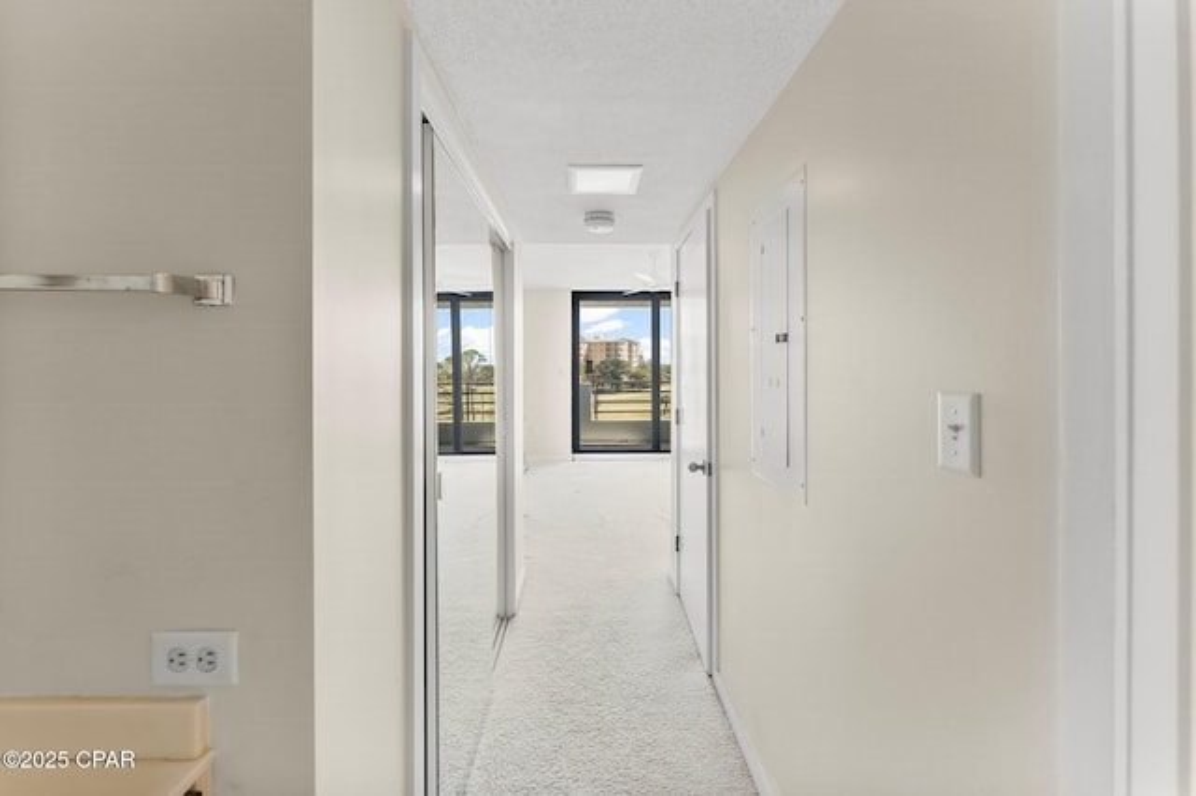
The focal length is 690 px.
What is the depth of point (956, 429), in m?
1.06
